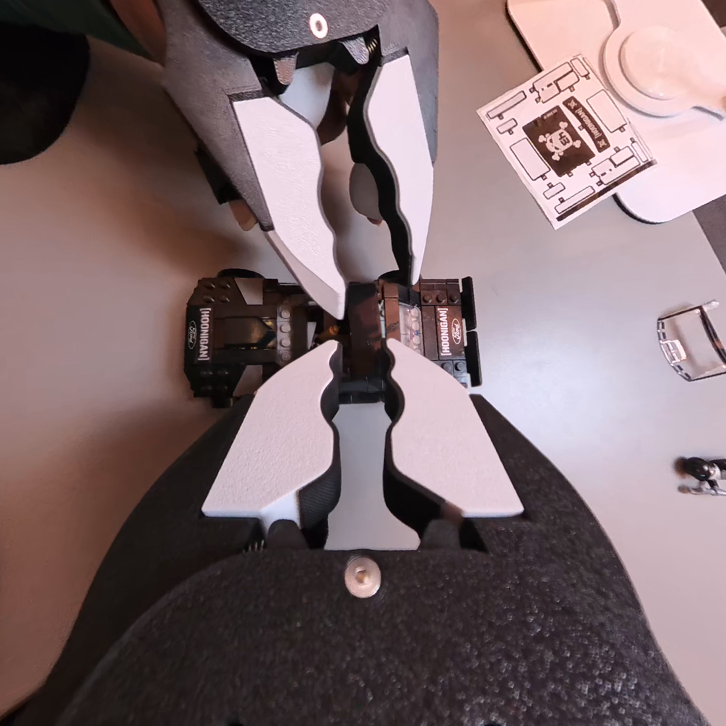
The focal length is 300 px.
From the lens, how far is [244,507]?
0.064 meters

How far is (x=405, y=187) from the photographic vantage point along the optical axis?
0.139 meters

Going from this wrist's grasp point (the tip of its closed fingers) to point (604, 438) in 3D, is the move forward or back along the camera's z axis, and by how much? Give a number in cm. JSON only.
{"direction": "forward", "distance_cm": 5.9}

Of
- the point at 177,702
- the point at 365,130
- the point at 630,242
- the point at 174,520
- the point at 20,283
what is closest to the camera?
the point at 177,702

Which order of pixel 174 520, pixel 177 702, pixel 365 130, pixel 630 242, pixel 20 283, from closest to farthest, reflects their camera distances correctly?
pixel 177 702 < pixel 174 520 < pixel 365 130 < pixel 20 283 < pixel 630 242

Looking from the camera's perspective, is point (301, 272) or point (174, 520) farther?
point (301, 272)

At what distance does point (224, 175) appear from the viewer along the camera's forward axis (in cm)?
10.9

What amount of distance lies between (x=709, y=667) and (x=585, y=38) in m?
0.452

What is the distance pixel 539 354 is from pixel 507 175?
0.440 ft

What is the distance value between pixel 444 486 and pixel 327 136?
0.183 m

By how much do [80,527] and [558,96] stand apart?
42.5 centimetres

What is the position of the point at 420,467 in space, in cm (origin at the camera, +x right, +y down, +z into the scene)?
(1.4, 2.5, 7.2)

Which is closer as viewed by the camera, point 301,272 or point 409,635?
point 409,635

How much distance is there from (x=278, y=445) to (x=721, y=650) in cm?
31.3

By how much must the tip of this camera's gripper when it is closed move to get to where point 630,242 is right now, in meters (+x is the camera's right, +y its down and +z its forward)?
(0.198, -0.081, 0.081)

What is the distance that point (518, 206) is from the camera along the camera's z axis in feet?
0.725

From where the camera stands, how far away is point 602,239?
0.224 metres

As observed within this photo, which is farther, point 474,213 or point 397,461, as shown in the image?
point 474,213

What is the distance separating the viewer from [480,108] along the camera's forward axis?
0.229m

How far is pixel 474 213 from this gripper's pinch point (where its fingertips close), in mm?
146

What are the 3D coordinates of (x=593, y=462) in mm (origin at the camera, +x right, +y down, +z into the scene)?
(152, 65, 200)

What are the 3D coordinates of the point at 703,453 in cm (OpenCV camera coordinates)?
(23.2, 6.2, 20.7)

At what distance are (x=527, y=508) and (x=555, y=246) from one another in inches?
8.65

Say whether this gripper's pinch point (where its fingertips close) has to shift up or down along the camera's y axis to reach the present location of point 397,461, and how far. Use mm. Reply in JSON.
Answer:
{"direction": "down", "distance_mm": 32}

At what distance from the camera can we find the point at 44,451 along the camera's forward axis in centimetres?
17.1

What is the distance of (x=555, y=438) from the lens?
0.656 feet

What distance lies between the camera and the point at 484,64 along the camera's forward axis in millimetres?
235
